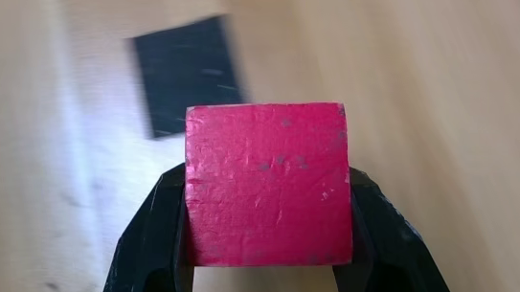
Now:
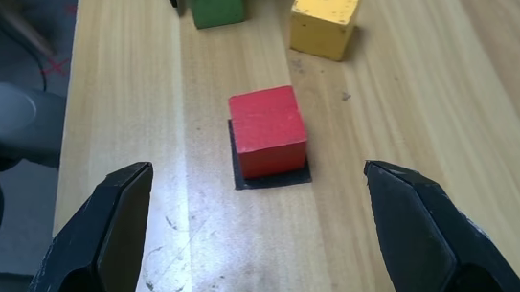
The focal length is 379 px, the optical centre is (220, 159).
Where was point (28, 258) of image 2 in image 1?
out of view
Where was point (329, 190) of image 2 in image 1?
hidden
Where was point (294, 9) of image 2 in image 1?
out of view
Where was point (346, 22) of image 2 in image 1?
out of view
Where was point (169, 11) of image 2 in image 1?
out of view
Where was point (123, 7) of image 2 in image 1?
out of view
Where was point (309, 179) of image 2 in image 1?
hidden
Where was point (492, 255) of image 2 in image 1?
on the gripper
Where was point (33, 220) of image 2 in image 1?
out of view
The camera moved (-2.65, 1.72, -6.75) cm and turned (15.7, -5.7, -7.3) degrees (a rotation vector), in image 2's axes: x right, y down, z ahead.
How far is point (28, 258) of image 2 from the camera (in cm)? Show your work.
Same point in image 1: out of view, so can't triangulate
Estimated depth ≈ 101.2 cm
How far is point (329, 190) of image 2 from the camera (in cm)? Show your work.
Same point in image 1: hidden, so can't triangulate
Estimated depth ≈ 23.4 cm
